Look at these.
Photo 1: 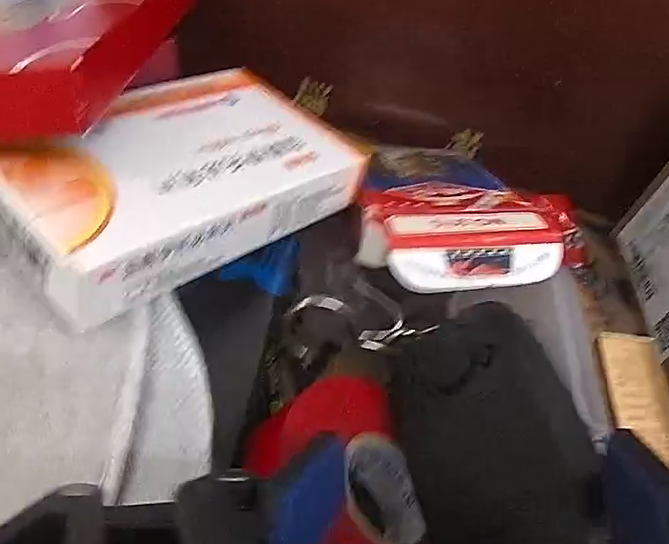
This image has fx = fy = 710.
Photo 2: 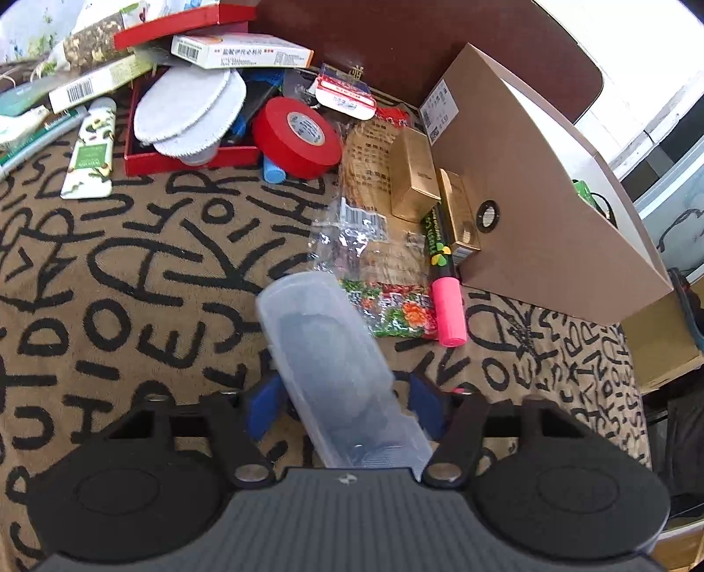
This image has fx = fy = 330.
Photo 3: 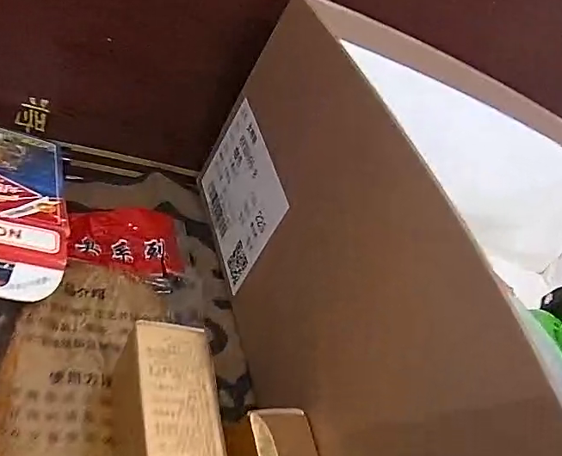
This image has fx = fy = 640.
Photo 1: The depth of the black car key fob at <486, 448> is 160 mm.
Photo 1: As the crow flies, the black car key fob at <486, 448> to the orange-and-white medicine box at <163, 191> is 103 mm.
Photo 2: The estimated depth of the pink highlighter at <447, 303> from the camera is 192 mm.
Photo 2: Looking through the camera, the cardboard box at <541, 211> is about 174 mm away.
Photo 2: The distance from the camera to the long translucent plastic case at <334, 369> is 126 mm.
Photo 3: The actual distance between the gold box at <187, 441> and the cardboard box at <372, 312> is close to 67 mm.
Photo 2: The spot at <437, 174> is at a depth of 253 mm.
